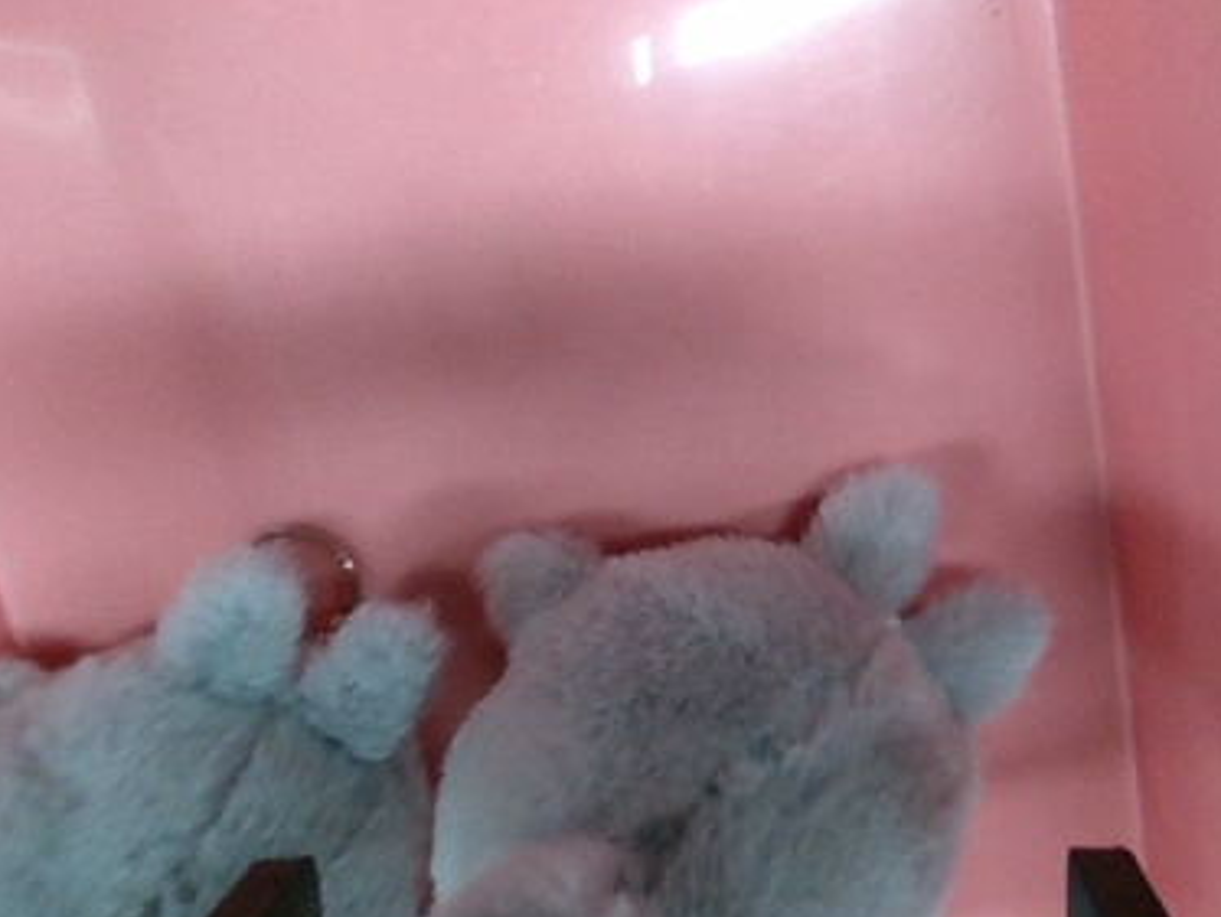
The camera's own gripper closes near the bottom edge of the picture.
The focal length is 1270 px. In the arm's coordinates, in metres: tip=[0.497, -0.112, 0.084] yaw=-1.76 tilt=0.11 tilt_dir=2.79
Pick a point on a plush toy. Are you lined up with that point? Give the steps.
Plush toy: pixel (710, 784)
Spot straight below the gripper: (709, 758)
Gap right in the picture ≈ 0.000 m
Gap up in the picture ≈ -0.004 m
Picture right, in the arm's axes = (cos(yaw), sin(yaw)) = (cos(-1.76), sin(-1.76)) = (-0.188, -0.982)
Picture up, in the arm's axes = (-sin(yaw), cos(yaw)) = (0.982, -0.188)
Move = gap right * picture right + gap up * picture up = 0.000 * (-0.188, -0.982) + (-0.004) * (0.982, -0.188) = (-0.004, 0.001) m
New position = tip + move = (0.497, -0.112) + (-0.004, 0.001) = (0.493, -0.111) m
Distance to move = sqrt((-0.004)^2 + 0.001^2) = 0.004 m
Lined up (within 0.02 m)? 0.004 < 0.02, so yes
